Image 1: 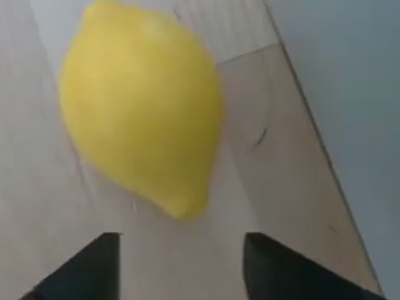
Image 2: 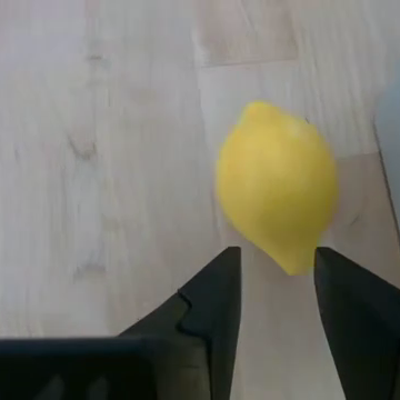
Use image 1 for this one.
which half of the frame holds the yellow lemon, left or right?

left

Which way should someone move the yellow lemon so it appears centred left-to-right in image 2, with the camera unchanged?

left

